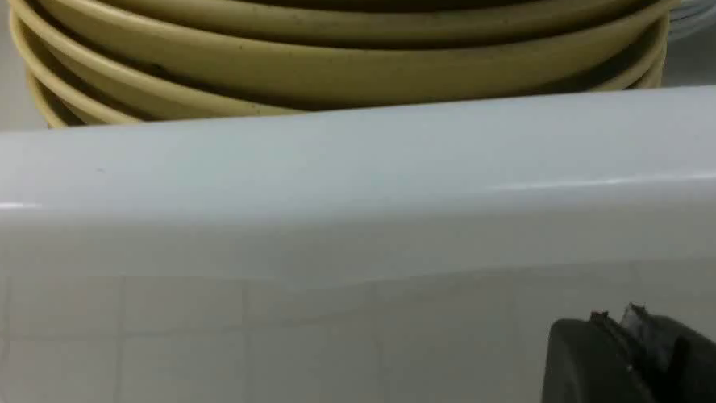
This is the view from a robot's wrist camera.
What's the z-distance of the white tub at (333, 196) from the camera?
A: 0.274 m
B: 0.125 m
B: 0.125 m
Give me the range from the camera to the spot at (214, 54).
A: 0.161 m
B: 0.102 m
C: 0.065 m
A: 0.161 m
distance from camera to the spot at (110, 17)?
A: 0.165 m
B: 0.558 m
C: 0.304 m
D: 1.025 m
A: 0.165 m
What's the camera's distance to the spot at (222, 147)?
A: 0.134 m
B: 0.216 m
A: 0.134 m
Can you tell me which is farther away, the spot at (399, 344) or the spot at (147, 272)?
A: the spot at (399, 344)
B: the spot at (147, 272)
A: the spot at (399, 344)
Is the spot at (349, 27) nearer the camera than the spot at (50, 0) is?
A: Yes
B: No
A: Yes
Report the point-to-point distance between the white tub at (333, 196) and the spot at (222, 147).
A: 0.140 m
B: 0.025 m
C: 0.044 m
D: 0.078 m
B: 0.025 m
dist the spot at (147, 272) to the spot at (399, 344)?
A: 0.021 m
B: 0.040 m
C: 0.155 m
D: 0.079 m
D: 0.079 m
